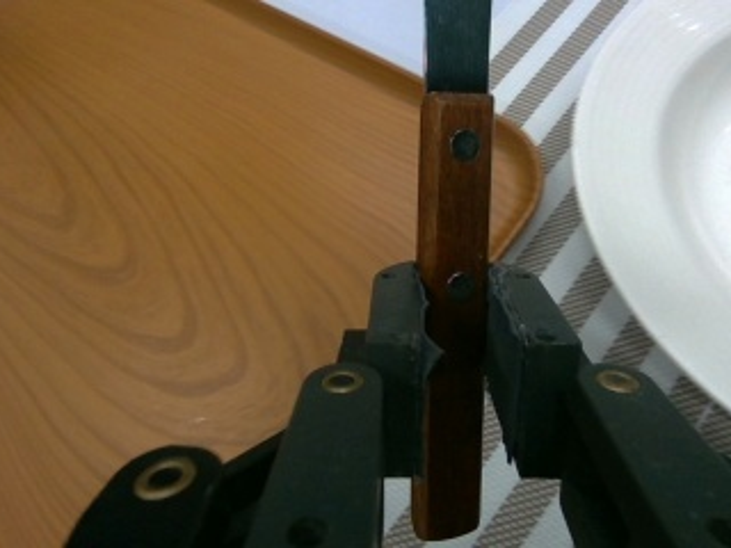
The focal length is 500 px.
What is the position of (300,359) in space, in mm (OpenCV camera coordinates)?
(-23, 31, 185)

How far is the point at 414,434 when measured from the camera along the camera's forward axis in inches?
2.80

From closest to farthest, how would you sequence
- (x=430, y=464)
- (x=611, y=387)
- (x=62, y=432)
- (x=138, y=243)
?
(x=611, y=387), (x=430, y=464), (x=62, y=432), (x=138, y=243)

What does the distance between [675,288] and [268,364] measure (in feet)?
0.45

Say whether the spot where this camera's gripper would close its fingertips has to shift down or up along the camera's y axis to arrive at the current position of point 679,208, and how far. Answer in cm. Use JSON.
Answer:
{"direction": "up", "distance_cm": 2.9}

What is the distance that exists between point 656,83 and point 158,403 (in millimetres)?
216

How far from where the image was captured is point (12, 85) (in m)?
0.29

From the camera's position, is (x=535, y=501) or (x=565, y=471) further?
(x=535, y=501)

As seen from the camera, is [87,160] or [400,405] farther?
[87,160]

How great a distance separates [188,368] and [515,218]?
13.6 cm

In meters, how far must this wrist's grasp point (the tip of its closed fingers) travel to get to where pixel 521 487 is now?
0.08

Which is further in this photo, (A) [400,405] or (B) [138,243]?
(B) [138,243]

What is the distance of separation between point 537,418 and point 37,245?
0.806ft

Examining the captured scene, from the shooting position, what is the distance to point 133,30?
11.53 inches

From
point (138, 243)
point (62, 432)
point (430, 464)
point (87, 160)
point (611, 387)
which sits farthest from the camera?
point (87, 160)

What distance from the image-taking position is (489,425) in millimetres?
160

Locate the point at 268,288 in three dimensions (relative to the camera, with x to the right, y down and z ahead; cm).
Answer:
(-3.8, 0.6, 20.1)

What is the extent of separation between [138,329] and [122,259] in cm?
3.6

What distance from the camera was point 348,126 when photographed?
0.23 meters

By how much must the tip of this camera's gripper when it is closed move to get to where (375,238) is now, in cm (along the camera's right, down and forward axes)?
(-1.5, -2.0, 8.7)

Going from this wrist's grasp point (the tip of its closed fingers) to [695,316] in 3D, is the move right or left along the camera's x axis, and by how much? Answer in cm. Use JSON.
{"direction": "right", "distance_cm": 7.4}

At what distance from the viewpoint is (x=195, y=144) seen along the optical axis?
243mm

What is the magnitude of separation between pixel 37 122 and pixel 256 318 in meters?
0.18

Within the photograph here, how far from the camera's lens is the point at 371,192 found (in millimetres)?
209

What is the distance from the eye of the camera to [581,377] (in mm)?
66

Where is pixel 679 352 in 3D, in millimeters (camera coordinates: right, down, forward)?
(84, 21, 125)

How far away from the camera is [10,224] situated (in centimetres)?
25.0
